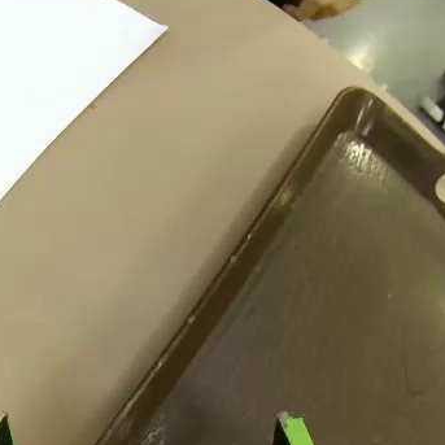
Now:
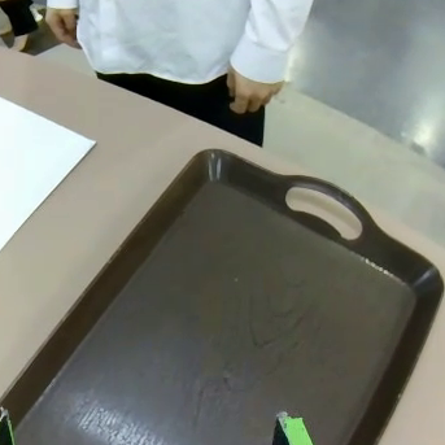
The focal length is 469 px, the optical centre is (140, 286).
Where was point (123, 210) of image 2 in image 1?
[224, 155]
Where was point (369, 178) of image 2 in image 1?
hidden
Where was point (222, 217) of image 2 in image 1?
[367, 194]
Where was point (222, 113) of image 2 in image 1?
hidden
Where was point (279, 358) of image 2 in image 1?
[427, 410]
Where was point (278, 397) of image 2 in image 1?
out of view
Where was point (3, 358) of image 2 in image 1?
[24, 415]
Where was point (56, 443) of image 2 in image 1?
out of view
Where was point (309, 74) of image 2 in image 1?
out of view
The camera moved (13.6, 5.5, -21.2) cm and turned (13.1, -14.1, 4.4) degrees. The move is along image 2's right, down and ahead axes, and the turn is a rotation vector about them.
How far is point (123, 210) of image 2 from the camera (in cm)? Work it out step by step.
Same point in image 1: (224, 155)
Lens distortion: too large to triangulate
Depth by eye ≈ 48.9 cm
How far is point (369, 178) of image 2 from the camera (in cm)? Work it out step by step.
Same point in image 1: hidden, so can't triangulate
Depth by eye ≈ 154.6 cm
